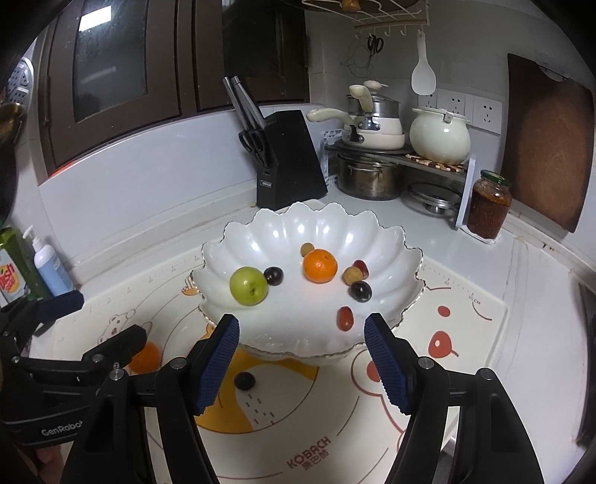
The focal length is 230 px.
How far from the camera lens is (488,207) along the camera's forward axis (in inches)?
14.30

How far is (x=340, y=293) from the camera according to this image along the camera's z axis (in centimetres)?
30.2

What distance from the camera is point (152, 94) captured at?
0.341 metres

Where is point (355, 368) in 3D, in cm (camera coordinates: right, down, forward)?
(5.8, 12.0, 22.0)

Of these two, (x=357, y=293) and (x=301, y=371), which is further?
(x=357, y=293)

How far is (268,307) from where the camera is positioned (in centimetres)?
28.8

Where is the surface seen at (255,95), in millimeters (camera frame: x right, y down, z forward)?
(-124, -441, 508)

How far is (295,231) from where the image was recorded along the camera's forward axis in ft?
1.256

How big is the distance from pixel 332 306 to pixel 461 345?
0.180 m

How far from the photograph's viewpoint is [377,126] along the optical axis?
18.60 inches

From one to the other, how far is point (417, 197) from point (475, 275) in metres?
0.237

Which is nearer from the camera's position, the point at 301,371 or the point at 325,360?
the point at 325,360

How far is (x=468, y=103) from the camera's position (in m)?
0.378

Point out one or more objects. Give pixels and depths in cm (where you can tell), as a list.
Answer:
- stockpot (369, 179): 53.8 cm
- scalloped fruit bowl (313, 231): 38.3 cm
- cutting board (548, 142)
- baking mat (466, 335): 22.9 cm

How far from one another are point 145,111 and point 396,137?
611 mm

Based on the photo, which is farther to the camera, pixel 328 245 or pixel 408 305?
pixel 328 245

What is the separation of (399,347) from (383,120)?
55.9 centimetres

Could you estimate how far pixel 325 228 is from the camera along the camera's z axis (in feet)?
1.248
